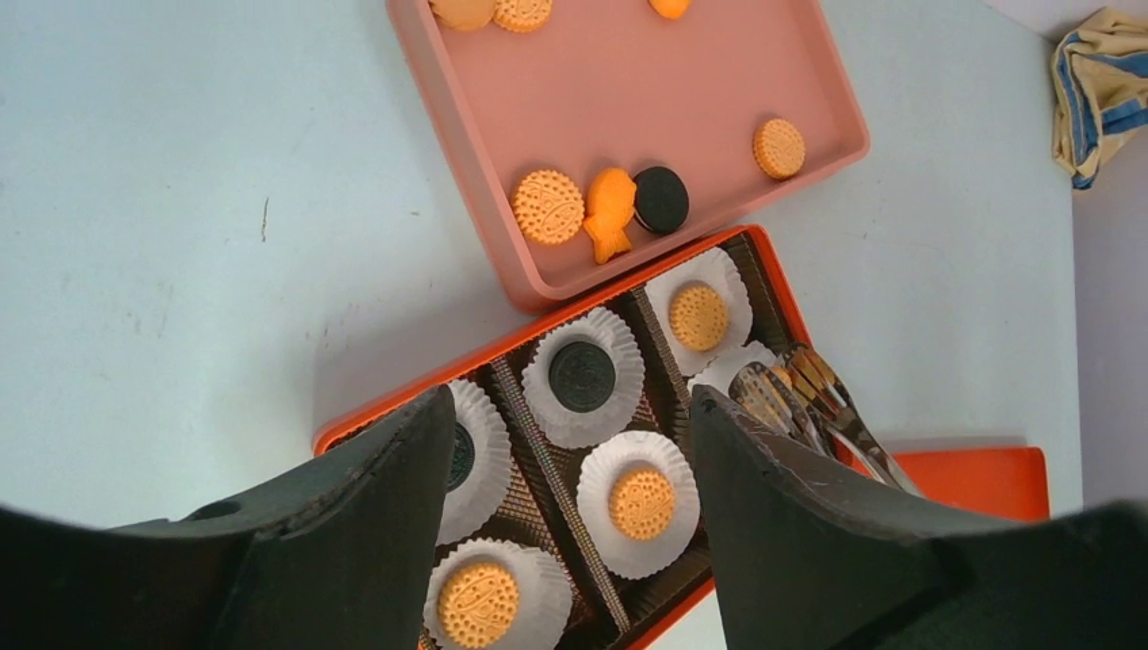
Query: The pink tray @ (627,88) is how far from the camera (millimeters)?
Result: 418 millimeters
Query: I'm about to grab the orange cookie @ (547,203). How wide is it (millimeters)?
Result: 47 millimeters
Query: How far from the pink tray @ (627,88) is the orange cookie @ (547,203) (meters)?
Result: 0.119 meters
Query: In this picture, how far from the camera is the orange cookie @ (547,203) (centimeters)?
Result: 36.9 centimeters
